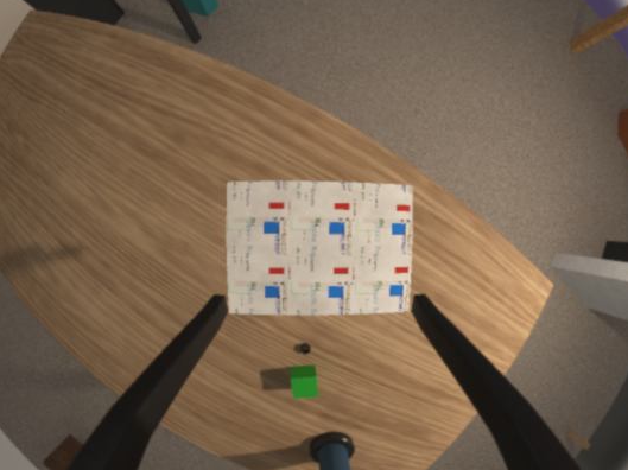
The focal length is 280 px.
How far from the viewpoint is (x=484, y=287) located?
439 millimetres

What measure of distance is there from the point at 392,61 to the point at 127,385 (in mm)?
1757

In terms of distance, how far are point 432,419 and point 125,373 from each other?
639 millimetres

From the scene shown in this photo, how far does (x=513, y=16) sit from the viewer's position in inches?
51.66

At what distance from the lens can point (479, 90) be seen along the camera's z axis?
132.3 centimetres

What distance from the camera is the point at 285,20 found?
126.6cm

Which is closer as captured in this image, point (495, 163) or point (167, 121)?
point (167, 121)

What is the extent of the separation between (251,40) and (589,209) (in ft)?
8.730

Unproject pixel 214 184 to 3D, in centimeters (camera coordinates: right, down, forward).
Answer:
(-15.8, -8.0, 41.5)

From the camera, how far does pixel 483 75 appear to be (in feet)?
4.332

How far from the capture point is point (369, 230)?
1.399 feet

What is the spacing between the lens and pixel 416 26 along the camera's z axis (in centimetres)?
129.4

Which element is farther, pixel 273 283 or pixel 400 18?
pixel 400 18

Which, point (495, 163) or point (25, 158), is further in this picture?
point (495, 163)

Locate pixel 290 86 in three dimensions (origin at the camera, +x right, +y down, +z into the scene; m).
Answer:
(-0.126, -0.769, 1.284)

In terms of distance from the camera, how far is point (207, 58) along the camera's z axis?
405 millimetres

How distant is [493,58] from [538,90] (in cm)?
44.1
